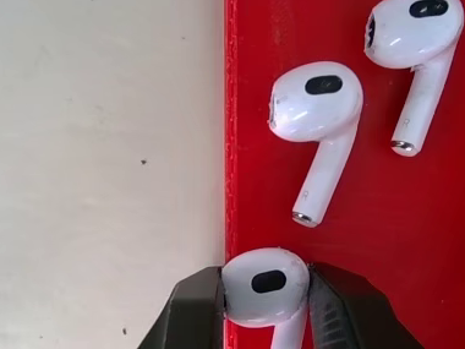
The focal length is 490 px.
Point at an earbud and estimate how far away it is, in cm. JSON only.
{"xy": [415, 26], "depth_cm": 9.5}
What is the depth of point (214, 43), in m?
0.11
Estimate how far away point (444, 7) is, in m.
0.10
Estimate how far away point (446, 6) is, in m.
0.10
